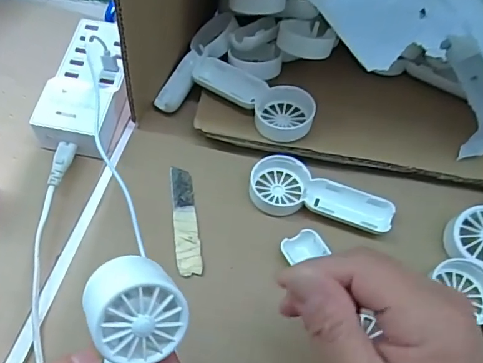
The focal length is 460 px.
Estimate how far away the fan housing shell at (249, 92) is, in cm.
38.8
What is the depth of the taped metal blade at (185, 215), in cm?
36.8
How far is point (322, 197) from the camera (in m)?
0.353
